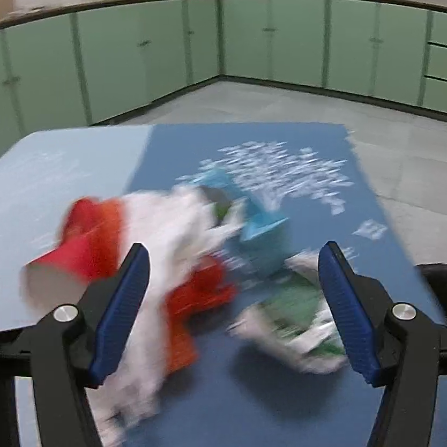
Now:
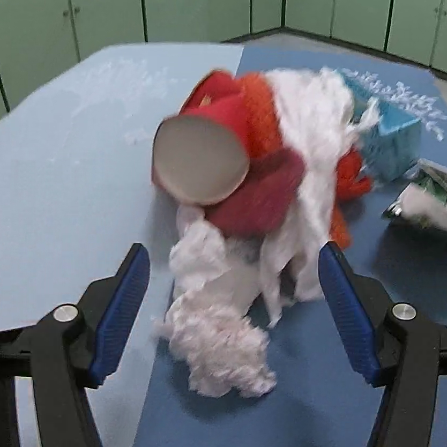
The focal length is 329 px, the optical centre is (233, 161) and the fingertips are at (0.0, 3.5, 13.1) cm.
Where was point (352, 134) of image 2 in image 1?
[192, 261]
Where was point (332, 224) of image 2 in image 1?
[168, 353]
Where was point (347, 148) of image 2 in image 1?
[183, 278]
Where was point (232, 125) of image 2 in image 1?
[82, 267]
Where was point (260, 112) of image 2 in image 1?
[110, 245]
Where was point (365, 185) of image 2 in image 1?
[226, 294]
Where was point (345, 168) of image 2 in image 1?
[184, 295]
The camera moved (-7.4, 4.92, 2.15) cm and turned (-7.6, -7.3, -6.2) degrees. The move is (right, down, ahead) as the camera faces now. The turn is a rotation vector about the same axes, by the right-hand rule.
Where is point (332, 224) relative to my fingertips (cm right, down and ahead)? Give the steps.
Match in image 1: (168, 353)
Lens distortion: too large to triangulate
Estimated depth ≈ 16.2 cm
Right of the camera ≈ 5.1 cm
Down from the camera ≈ 3.2 cm
Offset = (right, down, depth) - fingertips = (5.1, 3.2, 16.2) - (0.0, 3.5, 13.1) = (5.1, -0.3, 3.1) cm
Between the fingers? no
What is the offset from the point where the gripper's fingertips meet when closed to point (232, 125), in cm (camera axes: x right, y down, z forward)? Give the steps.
Match in image 1: (82, 267)
Lens distortion: too large to triangulate
Estimated depth ≈ 16.8 cm
Right of the camera = (x - centre x) * depth / focal length = (232 - 233) * 16.8 / 329 = -0.1 cm
Down from the camera = (y - centre y) * depth / focal length = (125 - 161) * 16.8 / 329 = -1.8 cm
Offset = (right, down, depth) - fingertips = (-0.1, -1.8, 16.8) - (0.0, 3.5, 13.1) = (-0.1, -5.3, 3.7) cm
Between the fingers? no
